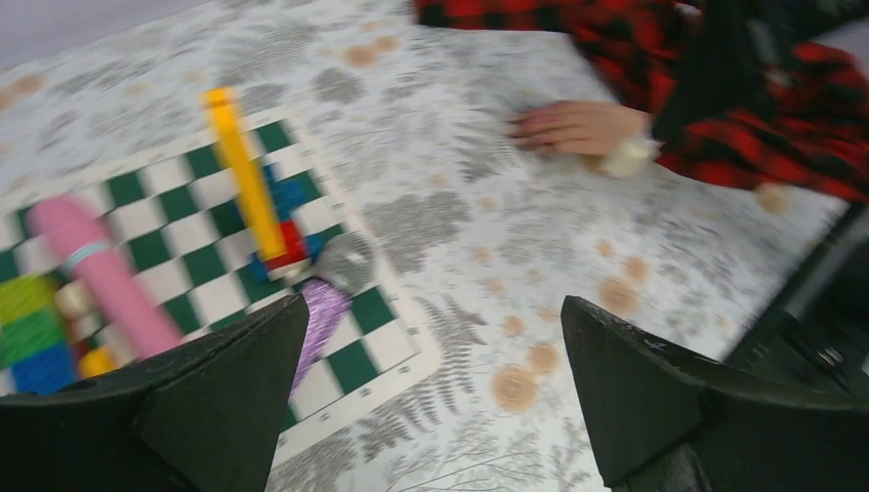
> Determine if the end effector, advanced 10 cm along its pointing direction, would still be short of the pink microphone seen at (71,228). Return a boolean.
True
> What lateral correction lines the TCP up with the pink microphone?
Left 30 cm
